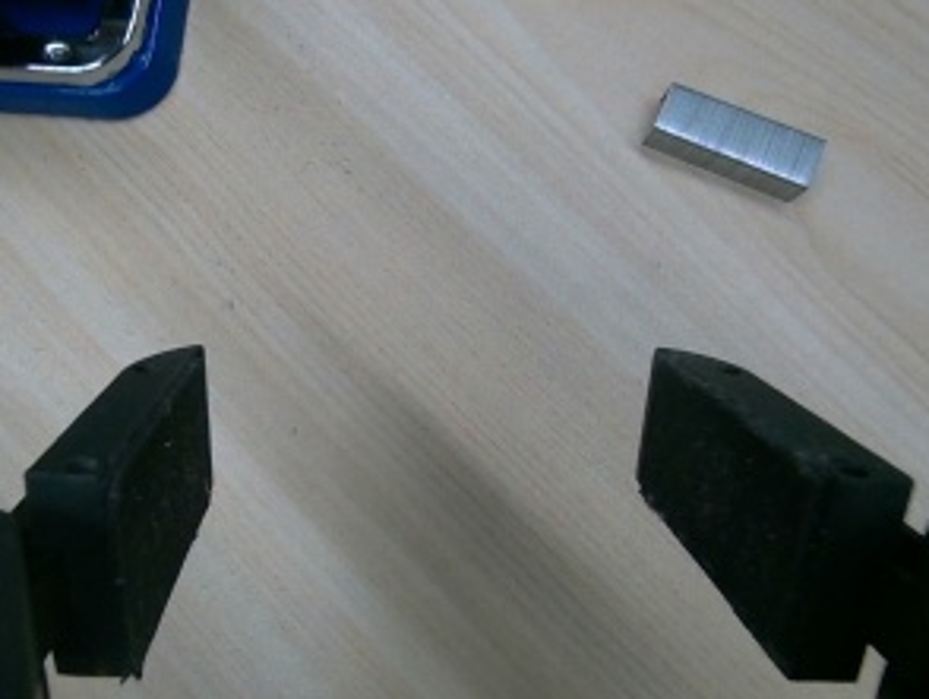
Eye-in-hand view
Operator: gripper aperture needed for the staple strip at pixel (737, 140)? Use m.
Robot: roughly 0.015 m
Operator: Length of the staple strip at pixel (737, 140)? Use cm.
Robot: About 3.6 cm, I think.
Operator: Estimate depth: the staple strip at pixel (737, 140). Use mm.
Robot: Roughly 152 mm from the viewpoint.
